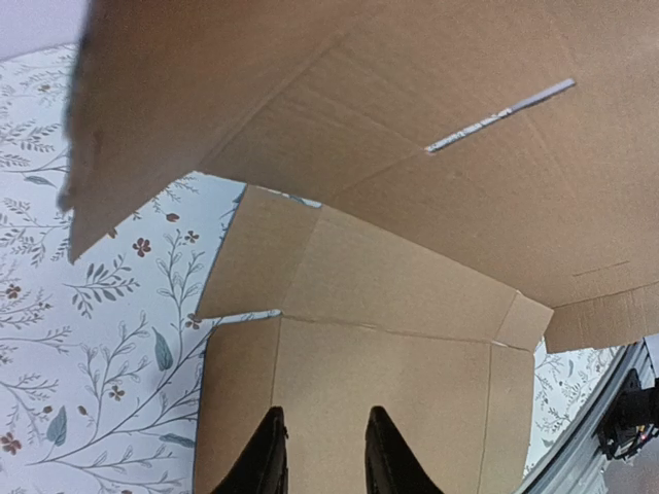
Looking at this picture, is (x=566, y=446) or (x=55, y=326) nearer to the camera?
(x=55, y=326)

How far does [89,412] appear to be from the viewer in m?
0.204

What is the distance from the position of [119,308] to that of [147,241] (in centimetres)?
6.4

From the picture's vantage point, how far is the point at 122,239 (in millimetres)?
270

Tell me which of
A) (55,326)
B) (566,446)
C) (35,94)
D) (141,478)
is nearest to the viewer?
(141,478)

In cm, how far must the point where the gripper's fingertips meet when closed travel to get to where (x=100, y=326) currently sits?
23.0

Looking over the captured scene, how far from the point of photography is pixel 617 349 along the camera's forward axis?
1.520ft

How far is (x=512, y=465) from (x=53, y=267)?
497mm

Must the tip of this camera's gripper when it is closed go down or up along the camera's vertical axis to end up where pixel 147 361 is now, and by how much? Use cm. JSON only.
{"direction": "down", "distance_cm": 4.1}

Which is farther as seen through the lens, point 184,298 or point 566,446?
point 566,446

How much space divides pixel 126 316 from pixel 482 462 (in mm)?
359

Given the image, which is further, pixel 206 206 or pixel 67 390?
pixel 206 206

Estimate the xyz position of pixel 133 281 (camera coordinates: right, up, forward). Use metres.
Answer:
(-0.160, -0.033, 0.261)

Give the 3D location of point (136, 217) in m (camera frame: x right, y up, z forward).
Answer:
(-0.170, 0.022, 0.283)

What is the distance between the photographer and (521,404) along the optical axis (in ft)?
1.097

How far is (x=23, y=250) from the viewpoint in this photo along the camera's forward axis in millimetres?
229

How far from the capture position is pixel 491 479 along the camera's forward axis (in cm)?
27.9

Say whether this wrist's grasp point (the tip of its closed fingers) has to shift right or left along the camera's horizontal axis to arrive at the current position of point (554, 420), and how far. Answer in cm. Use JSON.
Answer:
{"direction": "right", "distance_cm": 29.5}

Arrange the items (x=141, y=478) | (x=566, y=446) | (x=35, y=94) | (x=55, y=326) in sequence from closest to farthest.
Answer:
(x=141, y=478) → (x=55, y=326) → (x=35, y=94) → (x=566, y=446)

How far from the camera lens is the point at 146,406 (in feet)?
0.735

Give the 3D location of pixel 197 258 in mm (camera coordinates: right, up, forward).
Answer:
(-112, -15, 290)

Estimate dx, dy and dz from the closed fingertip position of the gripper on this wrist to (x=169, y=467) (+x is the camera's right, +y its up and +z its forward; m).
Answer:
(-0.119, -0.118, 0.116)

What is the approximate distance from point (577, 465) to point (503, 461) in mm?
176

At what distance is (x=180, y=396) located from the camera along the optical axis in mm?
237

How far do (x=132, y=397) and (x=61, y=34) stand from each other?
0.453 metres

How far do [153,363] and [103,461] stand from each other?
92 millimetres

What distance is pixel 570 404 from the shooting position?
1.211 ft
